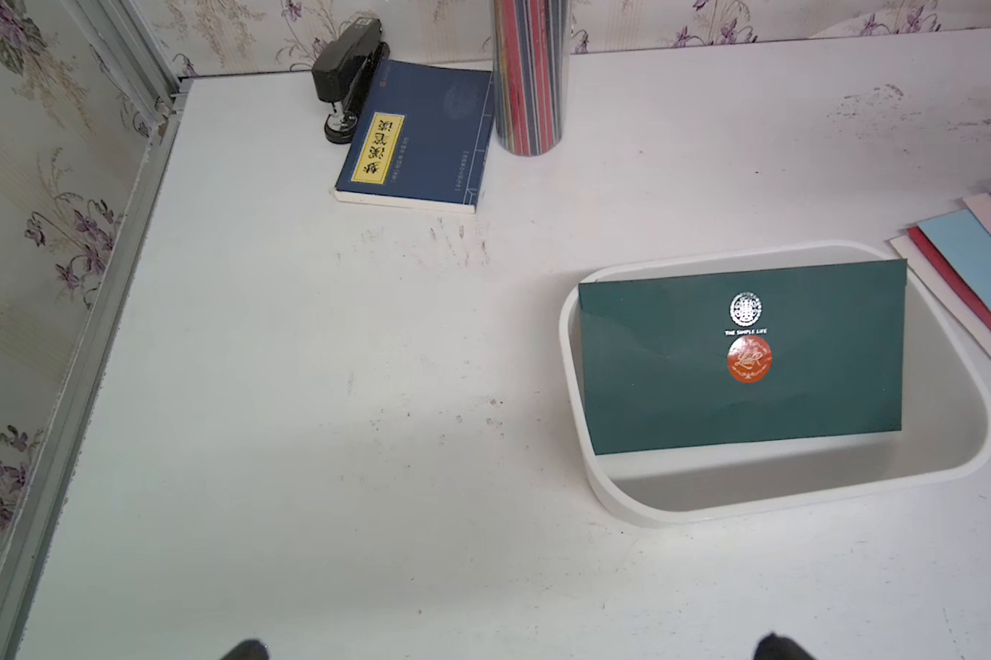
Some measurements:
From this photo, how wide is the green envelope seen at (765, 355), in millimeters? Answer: 100
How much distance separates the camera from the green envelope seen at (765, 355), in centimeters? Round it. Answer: 31
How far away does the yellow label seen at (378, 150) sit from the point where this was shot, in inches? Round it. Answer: 18
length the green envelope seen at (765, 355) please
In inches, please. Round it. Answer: 8
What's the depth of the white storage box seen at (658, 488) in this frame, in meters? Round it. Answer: 0.33
